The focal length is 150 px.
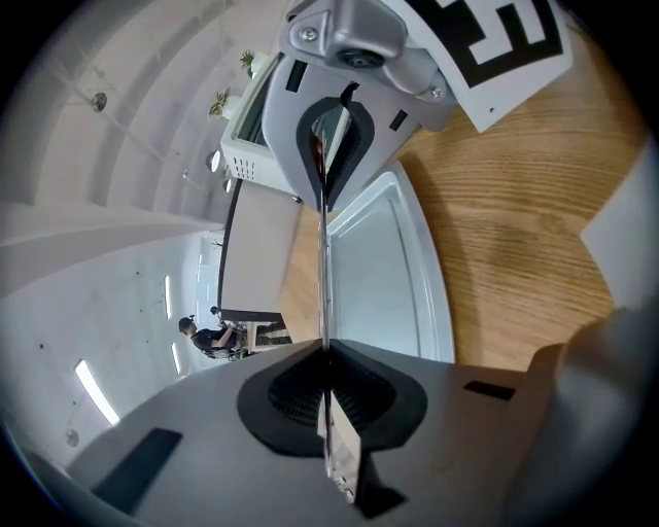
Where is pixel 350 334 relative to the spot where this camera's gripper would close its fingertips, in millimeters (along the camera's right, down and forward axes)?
(28, 48, 108)

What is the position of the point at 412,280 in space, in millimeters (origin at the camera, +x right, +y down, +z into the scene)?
(90, 16, 150)

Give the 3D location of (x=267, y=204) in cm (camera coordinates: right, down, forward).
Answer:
(-21.3, -22.1, 52.0)

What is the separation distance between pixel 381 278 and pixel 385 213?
0.289 feet

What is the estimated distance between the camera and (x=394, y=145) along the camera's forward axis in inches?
3.31

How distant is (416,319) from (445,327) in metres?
0.041

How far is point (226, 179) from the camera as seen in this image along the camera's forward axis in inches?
175.89

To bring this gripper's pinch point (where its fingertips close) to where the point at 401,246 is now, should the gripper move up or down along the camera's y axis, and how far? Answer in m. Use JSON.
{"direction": "up", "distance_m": 0.075}

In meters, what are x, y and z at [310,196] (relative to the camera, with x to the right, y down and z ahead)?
(-0.013, -0.055, 0.116)

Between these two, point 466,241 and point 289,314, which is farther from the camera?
point 289,314

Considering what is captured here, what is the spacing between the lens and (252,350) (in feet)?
5.169

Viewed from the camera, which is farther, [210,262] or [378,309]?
[210,262]

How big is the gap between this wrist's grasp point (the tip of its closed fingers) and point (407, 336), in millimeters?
84

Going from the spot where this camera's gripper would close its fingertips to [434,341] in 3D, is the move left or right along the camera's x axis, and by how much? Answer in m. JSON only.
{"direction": "right", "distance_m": 0.089}

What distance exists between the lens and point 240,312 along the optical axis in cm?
57.2

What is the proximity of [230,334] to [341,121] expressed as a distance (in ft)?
7.261

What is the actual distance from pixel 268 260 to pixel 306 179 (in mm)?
513

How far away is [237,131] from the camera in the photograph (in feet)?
0.752

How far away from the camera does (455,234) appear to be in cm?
11.6

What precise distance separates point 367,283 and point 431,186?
0.144m

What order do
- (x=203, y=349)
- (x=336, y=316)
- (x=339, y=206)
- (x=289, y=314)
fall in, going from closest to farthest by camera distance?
(x=339, y=206)
(x=336, y=316)
(x=289, y=314)
(x=203, y=349)

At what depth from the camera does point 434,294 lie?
110 millimetres

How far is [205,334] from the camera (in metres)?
1.577

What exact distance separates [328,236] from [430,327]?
0.244 meters

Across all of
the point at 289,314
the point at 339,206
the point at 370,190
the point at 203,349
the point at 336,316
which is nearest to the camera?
the point at 339,206

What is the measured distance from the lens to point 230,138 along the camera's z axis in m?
0.226
